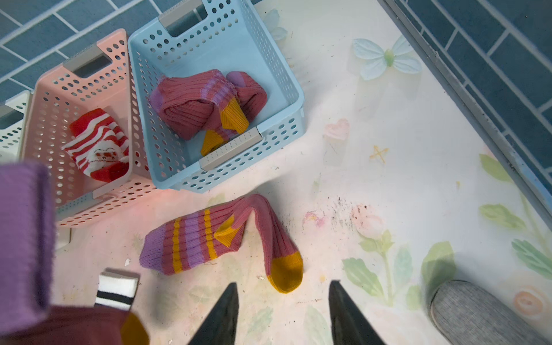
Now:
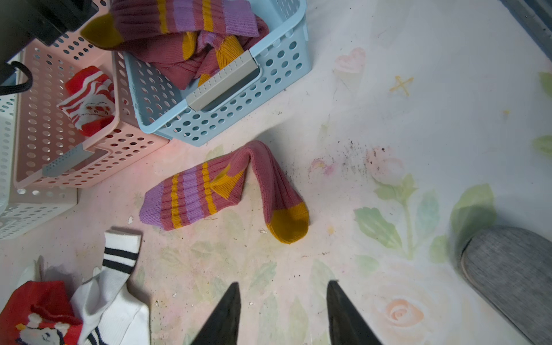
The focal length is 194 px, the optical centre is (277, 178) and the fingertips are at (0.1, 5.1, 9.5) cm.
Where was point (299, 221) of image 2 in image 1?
[294, 269]
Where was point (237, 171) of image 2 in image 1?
[240, 222]
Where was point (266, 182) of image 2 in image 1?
[266, 233]
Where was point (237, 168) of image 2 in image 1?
[240, 220]
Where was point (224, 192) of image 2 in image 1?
[226, 240]
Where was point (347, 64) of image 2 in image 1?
[334, 131]
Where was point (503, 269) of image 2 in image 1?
[462, 319]
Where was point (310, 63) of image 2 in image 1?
[304, 129]
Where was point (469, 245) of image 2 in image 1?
[436, 297]
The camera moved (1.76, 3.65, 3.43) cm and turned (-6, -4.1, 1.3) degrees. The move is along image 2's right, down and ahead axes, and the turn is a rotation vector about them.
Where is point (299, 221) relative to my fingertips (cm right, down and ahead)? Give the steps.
Match in image 1: (294, 269)
Lens distortion: small, but non-square pixels can throw off triangulation
Depth by eye ≈ 22.4 cm
Right of the camera ≈ 2.5 cm
Down from the camera ≈ 4.6 cm
Offset = (right, down, depth) − fingertips = (2.5, 4.6, 22.4) − (0.1, 5.1, 9.5) = (2.4, -0.5, 12.9) cm
Between the fingers? no
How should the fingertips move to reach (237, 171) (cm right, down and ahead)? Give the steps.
Match in image 1: (240, 222)
Lens distortion: small, but non-square pixels can throw off triangulation
Depth by eye ≈ 22.1 cm
Right of the camera = (x − centre x) × depth / focal length = (237 − 277) × 22.1 / 194 = -4.6 cm
Down from the camera = (y − centre y) × depth / focal length = (171 − 178) × 22.1 / 194 = -0.8 cm
Offset = (right, down, depth) − fingertips = (-4.6, -0.8, 22.1) − (0.1, 5.1, 9.5) = (-4.7, -5.9, 12.6) cm
Between the fingers? no
